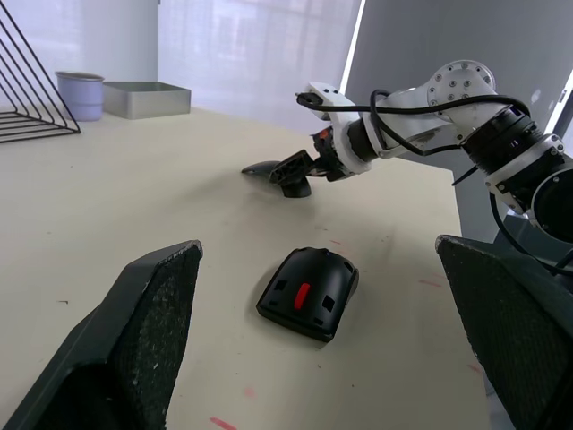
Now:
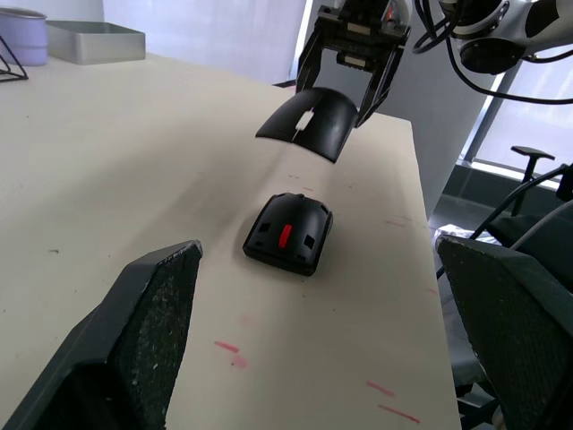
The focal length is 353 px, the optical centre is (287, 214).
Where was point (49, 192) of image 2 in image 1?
[73, 240]
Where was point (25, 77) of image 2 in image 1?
[78, 131]
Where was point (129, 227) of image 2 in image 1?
hidden
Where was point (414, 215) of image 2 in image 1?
hidden
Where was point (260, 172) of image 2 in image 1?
[286, 223]
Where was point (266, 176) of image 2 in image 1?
[292, 228]
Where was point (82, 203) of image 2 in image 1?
[102, 252]
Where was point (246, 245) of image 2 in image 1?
[260, 304]
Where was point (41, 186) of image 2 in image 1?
[67, 234]
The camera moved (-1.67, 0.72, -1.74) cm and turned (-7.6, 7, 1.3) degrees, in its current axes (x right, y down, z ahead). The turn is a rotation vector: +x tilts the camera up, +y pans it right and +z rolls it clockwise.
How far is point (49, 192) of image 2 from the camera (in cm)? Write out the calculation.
In image 1: (73, 240)
Lens distortion: small
Without the rotation = (73, 240) rotated by (7.6, -7, -1.3) degrees = (10, 199)
Shift in x = 10 - 49 = -39 px
Pixels from centre = 10 - 287 = -277 px
Depth = (focal length * move right - pixels from centre * move ahead) / shift = (353 * (-1.67) - (-277) * (-1.74)) / (-39) = (-589.51 - 481.98) / (-39) = -1071.49 / (-39) = 27.5 cm
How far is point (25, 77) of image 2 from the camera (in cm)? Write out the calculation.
In image 1: (78, 131)
Lens distortion: too large to triangulate
Depth by eye ≈ 50.0 cm
